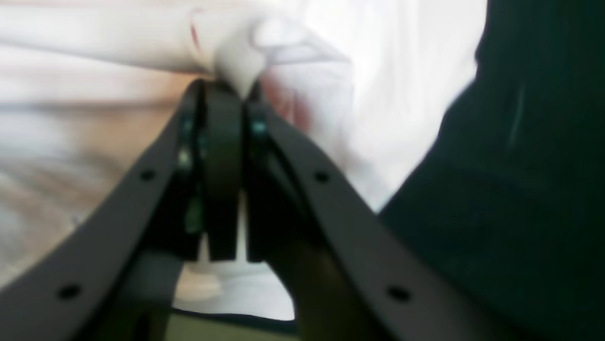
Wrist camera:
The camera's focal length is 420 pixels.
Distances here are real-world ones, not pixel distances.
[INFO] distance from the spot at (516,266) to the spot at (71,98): 8.1 inches
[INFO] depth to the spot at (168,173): 3.2 inches
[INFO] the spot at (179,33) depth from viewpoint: 5.1 inches
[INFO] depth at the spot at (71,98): 5.3 inches
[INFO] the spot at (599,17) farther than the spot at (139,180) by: 3.4 inches
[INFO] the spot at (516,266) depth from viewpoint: 8.4 inches
